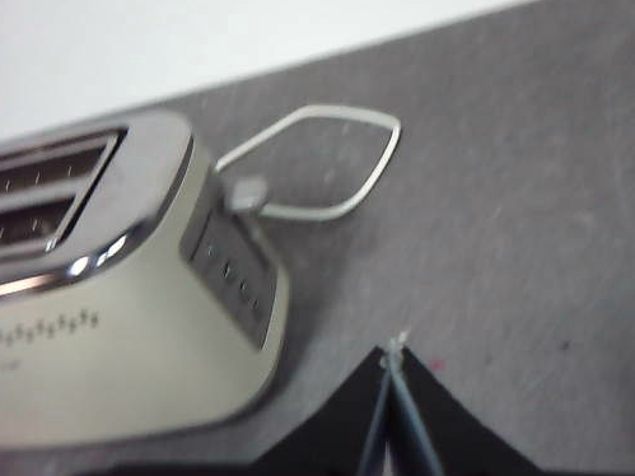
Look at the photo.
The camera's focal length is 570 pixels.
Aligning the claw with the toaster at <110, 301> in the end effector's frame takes 14.9 centimetres to the left and 6.1 centimetres down.
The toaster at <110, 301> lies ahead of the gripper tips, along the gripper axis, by 15.1 centimetres.
